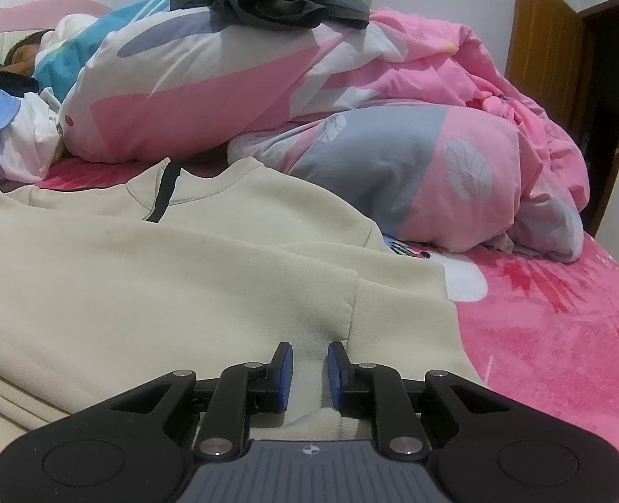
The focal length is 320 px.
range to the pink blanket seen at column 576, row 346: 20 cm.
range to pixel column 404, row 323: 15 cm.
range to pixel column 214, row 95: 33 cm.
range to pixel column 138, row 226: 19 cm.
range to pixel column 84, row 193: 30 cm.
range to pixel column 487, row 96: 58 cm.
